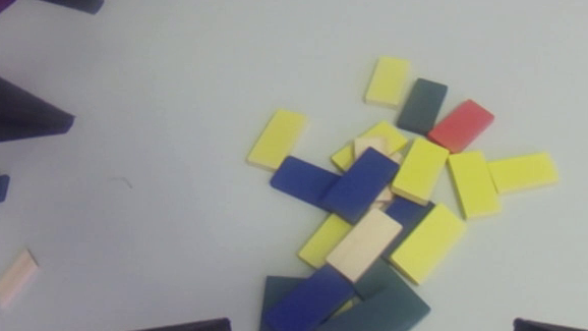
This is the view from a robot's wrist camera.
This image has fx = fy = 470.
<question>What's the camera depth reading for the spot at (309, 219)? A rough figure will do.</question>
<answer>25 centimetres</answer>
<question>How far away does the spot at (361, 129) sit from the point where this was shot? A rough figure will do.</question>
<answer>28 centimetres</answer>
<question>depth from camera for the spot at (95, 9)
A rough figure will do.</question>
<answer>22 centimetres</answer>
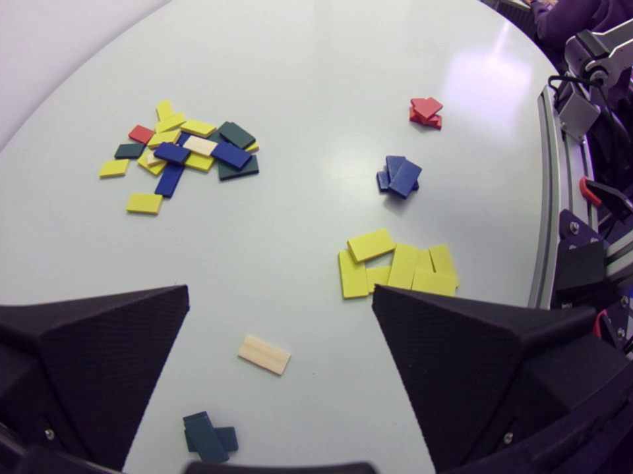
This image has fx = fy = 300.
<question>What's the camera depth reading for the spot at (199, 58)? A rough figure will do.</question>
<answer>39 centimetres</answer>
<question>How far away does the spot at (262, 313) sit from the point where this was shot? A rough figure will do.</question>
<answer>24 centimetres</answer>
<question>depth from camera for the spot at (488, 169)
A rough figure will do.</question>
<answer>31 centimetres</answer>
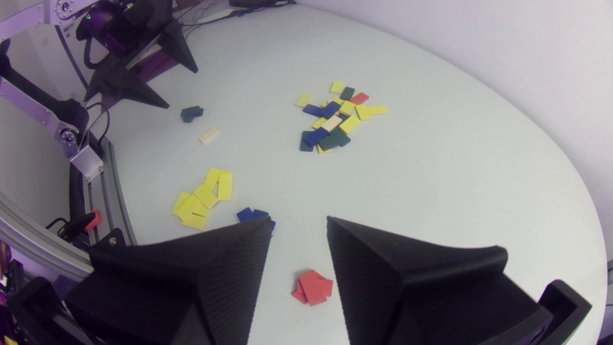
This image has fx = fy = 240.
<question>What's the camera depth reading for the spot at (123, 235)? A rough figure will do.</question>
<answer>27 centimetres</answer>
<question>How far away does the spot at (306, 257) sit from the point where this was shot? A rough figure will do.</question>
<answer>30 centimetres</answer>
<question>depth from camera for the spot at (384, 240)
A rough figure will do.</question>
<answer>8 centimetres</answer>
